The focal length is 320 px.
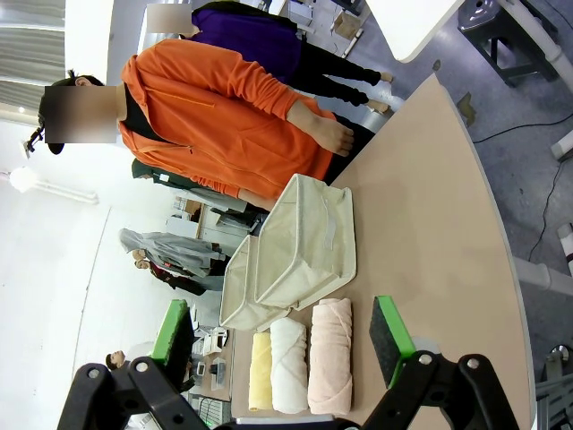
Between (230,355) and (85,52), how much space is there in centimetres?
329.7

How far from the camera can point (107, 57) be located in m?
2.771

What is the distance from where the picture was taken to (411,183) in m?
0.522

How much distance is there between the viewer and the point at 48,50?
2.578m

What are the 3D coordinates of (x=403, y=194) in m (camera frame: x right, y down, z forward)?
(0.199, -0.047, 0.537)

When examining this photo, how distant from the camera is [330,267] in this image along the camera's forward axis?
0.607m

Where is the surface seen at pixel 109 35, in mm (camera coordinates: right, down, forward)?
(-1827, -1910, 2566)

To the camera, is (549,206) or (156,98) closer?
(156,98)

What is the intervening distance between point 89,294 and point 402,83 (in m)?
5.147

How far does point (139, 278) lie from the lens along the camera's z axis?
197.71 inches

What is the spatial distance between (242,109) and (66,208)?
19.002 ft

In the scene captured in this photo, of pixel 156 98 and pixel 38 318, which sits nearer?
pixel 156 98

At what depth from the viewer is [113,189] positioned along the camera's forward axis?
5.437 metres

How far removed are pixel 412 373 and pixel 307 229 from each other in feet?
1.707

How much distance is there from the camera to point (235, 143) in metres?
0.897

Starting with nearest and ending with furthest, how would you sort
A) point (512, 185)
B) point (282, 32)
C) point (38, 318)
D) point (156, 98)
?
point (156, 98) < point (512, 185) < point (282, 32) < point (38, 318)

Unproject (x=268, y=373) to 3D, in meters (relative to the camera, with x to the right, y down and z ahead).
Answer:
(-0.054, 0.401, 0.799)

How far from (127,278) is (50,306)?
4.760 ft

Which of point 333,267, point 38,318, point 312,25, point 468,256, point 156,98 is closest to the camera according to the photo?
point 468,256

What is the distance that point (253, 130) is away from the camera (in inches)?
34.85

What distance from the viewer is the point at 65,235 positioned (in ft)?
15.678

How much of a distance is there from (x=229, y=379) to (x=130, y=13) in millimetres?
3356
